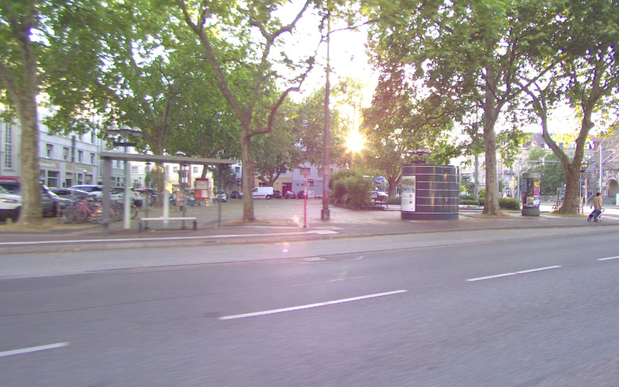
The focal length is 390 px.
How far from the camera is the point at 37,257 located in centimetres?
866

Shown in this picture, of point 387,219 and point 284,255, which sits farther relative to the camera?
point 387,219

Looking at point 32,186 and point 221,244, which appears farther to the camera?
point 32,186

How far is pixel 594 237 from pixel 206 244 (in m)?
13.3

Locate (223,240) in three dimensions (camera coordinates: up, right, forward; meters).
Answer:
(-1.40, -2.66, 12.23)

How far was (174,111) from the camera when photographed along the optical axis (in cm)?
3773

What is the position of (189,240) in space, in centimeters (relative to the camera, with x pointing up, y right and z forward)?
(-134, -357, 1172)

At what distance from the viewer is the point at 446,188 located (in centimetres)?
1929

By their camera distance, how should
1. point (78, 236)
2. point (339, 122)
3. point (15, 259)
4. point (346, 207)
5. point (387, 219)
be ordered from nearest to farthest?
point (15, 259), point (78, 236), point (387, 219), point (346, 207), point (339, 122)

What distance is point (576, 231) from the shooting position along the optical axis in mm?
16224

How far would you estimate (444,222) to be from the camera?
18497mm

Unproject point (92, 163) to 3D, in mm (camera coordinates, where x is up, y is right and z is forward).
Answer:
(4504, -33089, 60508)

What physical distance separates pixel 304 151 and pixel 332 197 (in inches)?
1467

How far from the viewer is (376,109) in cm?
2398

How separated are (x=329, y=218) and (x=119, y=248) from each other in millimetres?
10574

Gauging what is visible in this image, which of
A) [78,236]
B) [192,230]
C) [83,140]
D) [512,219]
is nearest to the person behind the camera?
[78,236]

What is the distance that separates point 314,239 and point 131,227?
21.6 ft

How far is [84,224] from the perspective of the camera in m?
14.9

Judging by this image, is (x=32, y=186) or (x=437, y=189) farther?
(x=437, y=189)

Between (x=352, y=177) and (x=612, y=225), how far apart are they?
18.9 meters

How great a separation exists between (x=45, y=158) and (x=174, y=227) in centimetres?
4349

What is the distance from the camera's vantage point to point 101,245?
1059cm

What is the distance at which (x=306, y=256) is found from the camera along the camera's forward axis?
32.5 feet
